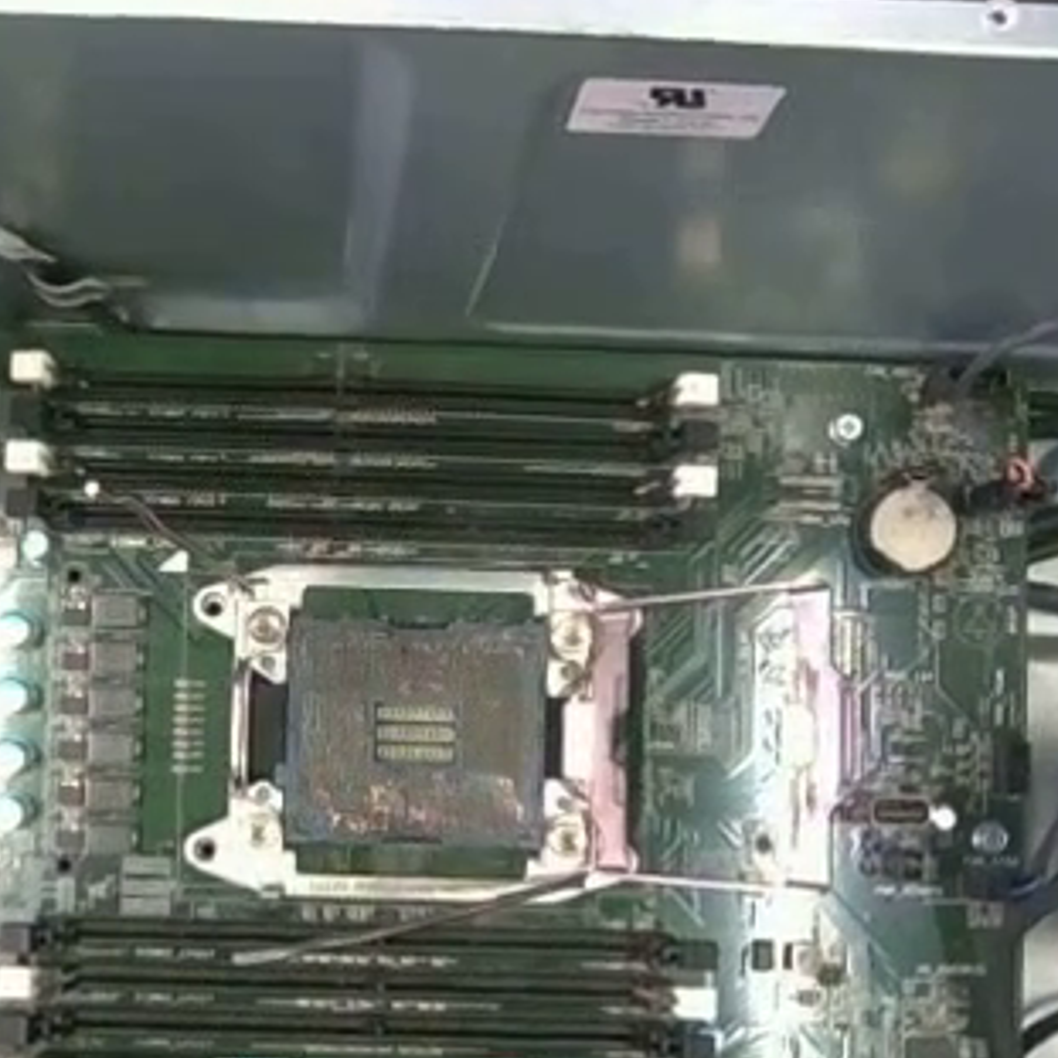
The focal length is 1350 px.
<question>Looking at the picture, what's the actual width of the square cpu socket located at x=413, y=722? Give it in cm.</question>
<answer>About 6 centimetres.</answer>
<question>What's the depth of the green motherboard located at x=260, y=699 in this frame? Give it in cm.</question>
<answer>31 centimetres.</answer>
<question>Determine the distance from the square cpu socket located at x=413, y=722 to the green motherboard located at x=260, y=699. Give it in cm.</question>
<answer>Approximately 4 centimetres.</answer>
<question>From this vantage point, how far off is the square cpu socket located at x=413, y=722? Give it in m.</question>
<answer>Maybe 0.31 metres.</answer>
